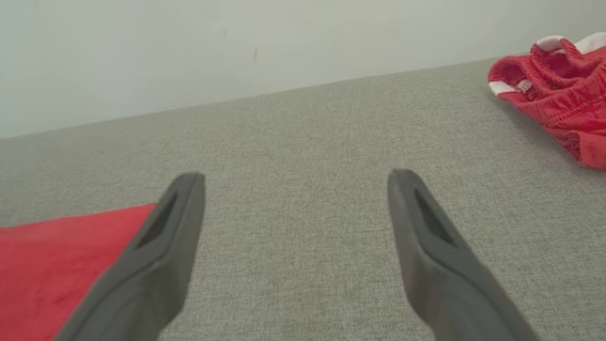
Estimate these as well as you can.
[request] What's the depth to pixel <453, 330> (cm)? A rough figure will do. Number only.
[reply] 7
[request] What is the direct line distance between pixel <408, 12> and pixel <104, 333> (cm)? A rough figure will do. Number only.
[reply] 59
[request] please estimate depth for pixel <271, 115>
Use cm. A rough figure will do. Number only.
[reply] 42
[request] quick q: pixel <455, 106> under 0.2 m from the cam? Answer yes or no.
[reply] No
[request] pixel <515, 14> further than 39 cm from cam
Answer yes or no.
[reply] Yes
